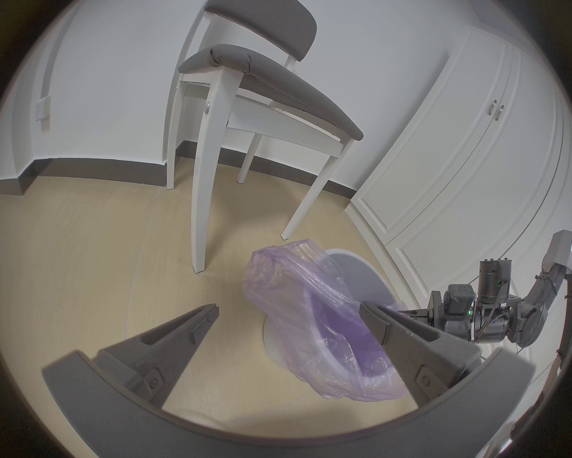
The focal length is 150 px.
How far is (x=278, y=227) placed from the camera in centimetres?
63.0

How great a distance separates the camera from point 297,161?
0.914m

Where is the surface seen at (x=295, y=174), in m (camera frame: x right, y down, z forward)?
(0.066, -0.361, 0.978)

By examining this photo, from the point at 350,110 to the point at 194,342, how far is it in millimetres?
1083

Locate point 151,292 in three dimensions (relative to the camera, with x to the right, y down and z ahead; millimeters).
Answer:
(-311, 147, 273)

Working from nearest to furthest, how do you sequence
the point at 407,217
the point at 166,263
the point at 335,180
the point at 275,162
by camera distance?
the point at 166,263 → the point at 407,217 → the point at 275,162 → the point at 335,180

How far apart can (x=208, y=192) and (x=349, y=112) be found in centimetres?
94.6

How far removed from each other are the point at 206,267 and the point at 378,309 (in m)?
0.413

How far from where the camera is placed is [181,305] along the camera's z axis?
292 millimetres

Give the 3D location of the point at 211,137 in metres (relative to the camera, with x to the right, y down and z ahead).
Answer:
(-0.089, -0.112, 0.158)

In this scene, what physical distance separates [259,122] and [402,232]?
834mm

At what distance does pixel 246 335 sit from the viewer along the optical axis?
314 millimetres

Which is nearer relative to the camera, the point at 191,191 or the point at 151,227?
the point at 151,227

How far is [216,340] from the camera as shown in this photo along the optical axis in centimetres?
27.9

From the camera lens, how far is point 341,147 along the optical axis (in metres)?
0.352

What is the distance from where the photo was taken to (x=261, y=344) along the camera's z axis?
31.3cm

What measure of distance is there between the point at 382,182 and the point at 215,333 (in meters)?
1.028

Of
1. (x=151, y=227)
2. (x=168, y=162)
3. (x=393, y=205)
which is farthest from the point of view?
(x=393, y=205)

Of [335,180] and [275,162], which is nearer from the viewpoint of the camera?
[275,162]

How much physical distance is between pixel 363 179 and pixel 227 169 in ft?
3.467

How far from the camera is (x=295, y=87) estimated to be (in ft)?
0.455

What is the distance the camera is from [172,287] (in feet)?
1.011

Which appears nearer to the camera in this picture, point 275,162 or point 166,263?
point 166,263
